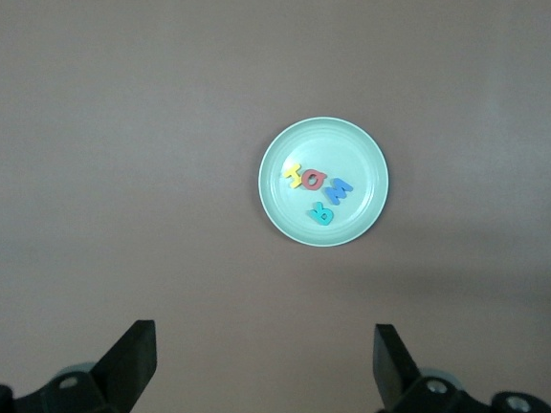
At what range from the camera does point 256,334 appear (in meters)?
0.62

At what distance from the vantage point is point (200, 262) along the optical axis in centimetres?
61.8

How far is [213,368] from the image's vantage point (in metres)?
0.63

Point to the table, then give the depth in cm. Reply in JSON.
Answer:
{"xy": [264, 365], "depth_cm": 62.2}

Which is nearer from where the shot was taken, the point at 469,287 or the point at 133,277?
the point at 469,287

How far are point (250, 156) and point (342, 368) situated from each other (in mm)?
382

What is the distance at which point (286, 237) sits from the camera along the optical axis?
604 millimetres

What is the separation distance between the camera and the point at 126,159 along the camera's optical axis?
24.16 inches

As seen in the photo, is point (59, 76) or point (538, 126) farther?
point (59, 76)

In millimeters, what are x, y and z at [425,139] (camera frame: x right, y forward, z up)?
(237, 576, 107)

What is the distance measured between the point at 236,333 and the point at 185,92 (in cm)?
40.4

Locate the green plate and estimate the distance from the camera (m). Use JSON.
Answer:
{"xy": [363, 145], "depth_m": 0.570}

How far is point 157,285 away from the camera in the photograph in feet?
2.05

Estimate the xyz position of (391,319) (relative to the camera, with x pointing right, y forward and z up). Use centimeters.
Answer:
(19.0, 60.1, -18.6)

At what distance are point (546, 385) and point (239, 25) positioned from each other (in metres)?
0.77

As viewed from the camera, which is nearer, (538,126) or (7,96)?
(538,126)

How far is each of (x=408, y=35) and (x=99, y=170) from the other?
542 millimetres

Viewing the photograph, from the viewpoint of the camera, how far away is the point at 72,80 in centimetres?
61.0

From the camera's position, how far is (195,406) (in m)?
0.64
